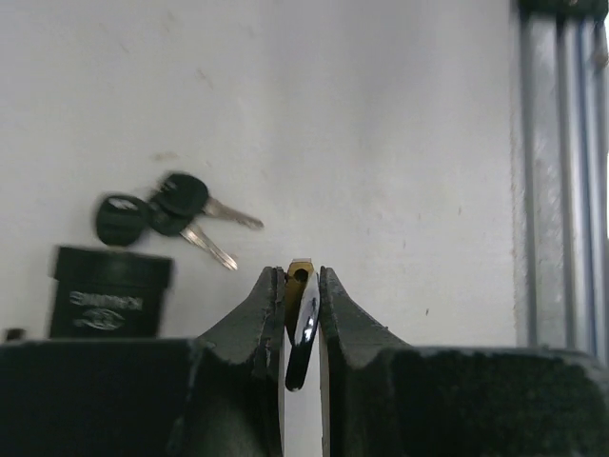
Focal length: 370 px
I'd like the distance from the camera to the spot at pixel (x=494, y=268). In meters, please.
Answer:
0.249m
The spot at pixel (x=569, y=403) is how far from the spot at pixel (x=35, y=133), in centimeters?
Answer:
26.3cm
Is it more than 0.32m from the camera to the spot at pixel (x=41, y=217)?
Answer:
no
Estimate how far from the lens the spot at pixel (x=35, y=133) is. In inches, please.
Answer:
8.4in
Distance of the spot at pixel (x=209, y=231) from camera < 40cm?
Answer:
yes
